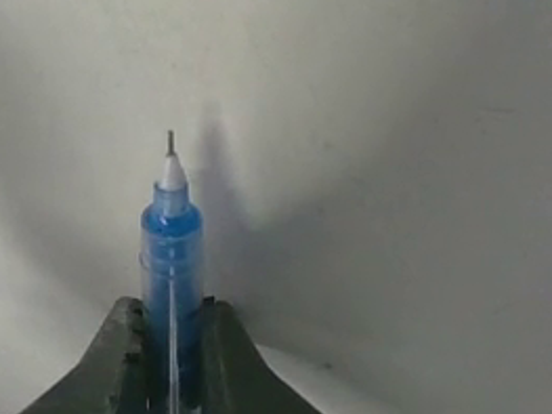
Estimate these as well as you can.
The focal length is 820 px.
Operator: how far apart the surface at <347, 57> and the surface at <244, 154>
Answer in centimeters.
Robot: around 2.8 cm
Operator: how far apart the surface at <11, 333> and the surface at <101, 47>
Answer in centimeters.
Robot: around 14.9 cm
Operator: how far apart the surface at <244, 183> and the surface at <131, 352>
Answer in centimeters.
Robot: around 3.0 cm
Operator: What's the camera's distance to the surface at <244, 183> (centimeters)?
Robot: around 12.3 cm
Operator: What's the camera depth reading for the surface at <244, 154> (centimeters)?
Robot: around 11.9 cm
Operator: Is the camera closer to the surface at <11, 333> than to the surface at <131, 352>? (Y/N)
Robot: N
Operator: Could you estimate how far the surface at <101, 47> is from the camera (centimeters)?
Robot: around 13.0 cm
